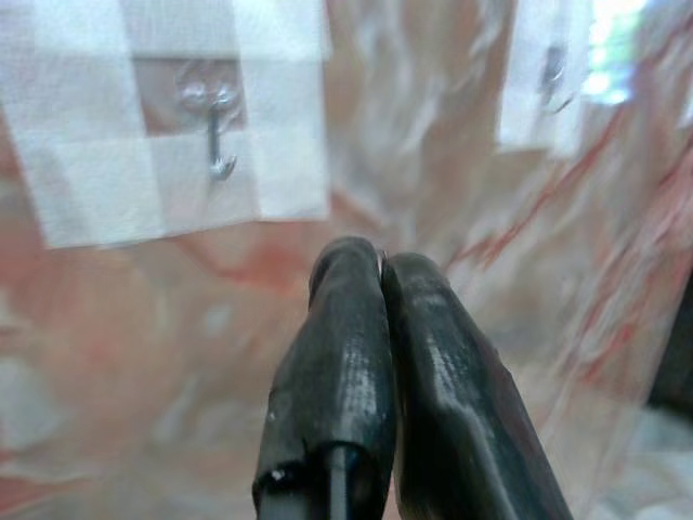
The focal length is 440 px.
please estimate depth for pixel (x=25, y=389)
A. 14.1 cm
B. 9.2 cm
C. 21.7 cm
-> A. 14.1 cm
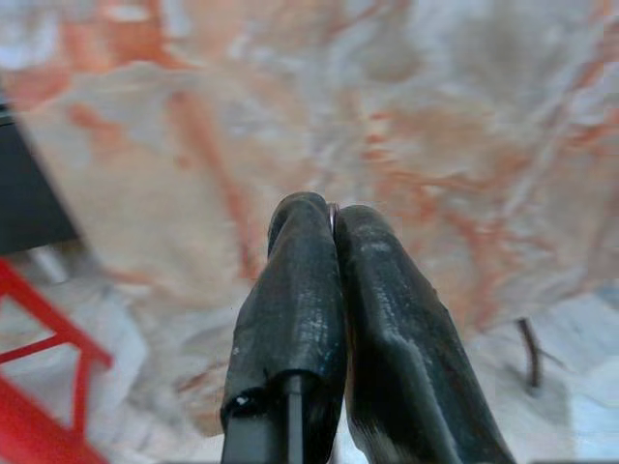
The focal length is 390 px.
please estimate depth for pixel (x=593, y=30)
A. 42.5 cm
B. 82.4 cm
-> A. 42.5 cm
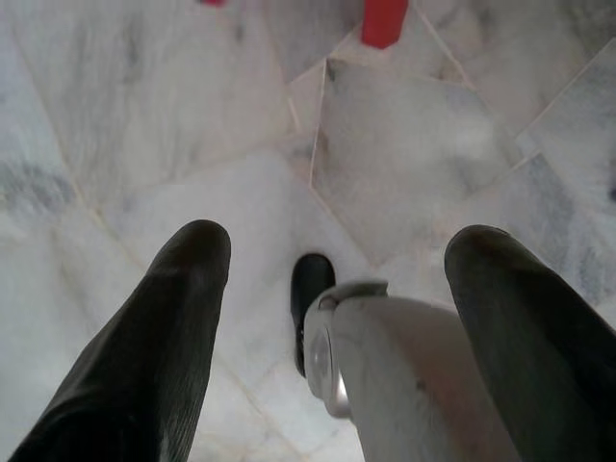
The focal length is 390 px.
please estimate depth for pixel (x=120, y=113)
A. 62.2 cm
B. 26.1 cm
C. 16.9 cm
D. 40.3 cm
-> A. 62.2 cm
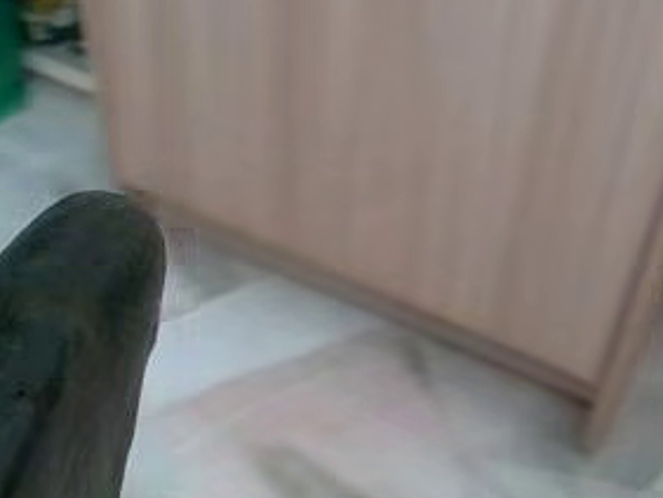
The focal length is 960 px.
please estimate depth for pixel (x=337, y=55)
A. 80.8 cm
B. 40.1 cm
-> A. 80.8 cm
